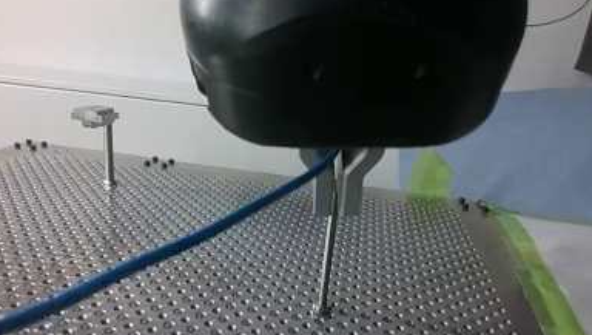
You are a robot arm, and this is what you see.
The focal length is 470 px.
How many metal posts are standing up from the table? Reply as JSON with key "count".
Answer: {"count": 2}
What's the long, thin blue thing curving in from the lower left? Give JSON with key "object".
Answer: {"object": "cable"}
What's the depth to the spot at pixel (5, 84) (millimetres)? Spell it out.
Answer: one thousand three hundred forty-seven millimetres
Estimate how far from the lens the spot at pixel (2, 311) is. [millimetres] Spell it out.
Answer: three hundred seventy-nine millimetres
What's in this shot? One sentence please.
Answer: A black gripper with grey fingers is over a metal table full of holes, with thin metal posts standing on it, a blue cable running across the view and green tape at the right.
quick q: the post @ (326, 260) under 900 millimetres from the cam?
Answer: yep
